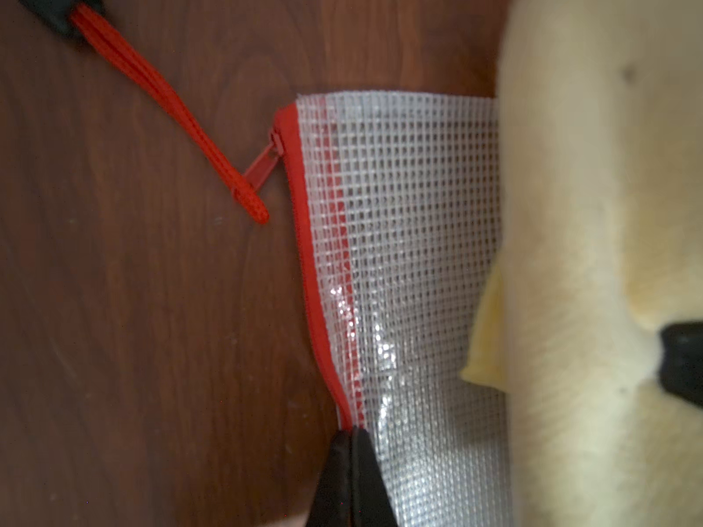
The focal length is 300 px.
Operator: Looking at this photo, what's the depth of the point at <331, 154>, in centimetres? Format: JSON
Robot: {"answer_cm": 9.0}
Operator: How far are the point at <190, 171> and the point at <298, 482> from each other, in centimetres? Format: JSON
Robot: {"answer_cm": 9.7}
Operator: distance the point at <228, 449> and the point at <432, 261>
In centimetres, please. Format: JSON
Robot: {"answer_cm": 8.6}
Operator: So how far away from us is the point at <298, 482> in this picture, in centimetres? Format: JSON
Robot: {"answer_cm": 9.7}
Operator: Give the depth of the point at <103, 369> relative to the camera. In centimetres, please. Format: JSON
Robot: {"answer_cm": 8.3}
